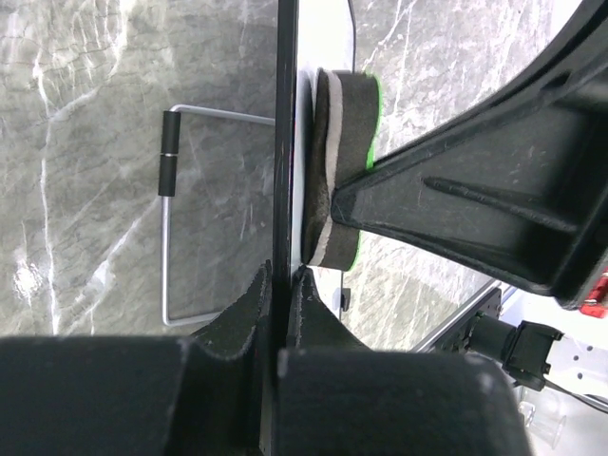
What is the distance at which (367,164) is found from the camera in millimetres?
131

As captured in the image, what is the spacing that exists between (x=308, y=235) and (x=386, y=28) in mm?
288

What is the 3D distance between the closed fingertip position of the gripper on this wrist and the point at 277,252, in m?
0.032

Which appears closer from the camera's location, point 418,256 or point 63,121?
point 63,121

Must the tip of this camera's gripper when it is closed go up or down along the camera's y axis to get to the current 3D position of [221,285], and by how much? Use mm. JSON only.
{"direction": "down", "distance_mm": 25}

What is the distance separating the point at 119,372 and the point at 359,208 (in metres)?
0.111

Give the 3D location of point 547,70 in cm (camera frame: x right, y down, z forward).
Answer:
(8.0, -5.2, 11.9)

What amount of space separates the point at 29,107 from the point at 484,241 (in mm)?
222

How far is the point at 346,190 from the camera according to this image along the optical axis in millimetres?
132

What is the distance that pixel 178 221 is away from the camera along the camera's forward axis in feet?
0.828

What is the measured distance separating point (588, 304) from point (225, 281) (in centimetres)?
23.0

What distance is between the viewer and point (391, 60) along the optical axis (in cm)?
35.6

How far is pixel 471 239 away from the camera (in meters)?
0.132

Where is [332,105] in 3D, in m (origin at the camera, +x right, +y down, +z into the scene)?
(0.010, -0.040, 0.120)

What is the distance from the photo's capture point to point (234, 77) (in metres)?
0.256

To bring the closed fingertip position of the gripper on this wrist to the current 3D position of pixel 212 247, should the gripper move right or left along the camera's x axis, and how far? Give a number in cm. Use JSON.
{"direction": "left", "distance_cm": 6.1}

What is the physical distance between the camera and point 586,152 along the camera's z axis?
0.369ft

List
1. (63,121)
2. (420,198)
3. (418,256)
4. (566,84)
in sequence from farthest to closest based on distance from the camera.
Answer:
(418,256), (63,121), (420,198), (566,84)

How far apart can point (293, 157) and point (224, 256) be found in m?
0.181

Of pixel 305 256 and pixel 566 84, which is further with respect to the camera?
pixel 305 256

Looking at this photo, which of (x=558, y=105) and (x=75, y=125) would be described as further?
(x=75, y=125)

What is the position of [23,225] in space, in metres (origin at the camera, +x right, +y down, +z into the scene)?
(-0.150, -0.003, 0.197)

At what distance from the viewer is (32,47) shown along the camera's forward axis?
0.603 feet

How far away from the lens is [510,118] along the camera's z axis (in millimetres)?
112

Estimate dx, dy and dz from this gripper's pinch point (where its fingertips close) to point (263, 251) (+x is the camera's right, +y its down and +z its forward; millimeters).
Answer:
(-26, -1, 155)

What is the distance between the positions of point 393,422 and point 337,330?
55 mm

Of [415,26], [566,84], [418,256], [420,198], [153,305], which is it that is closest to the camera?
[566,84]
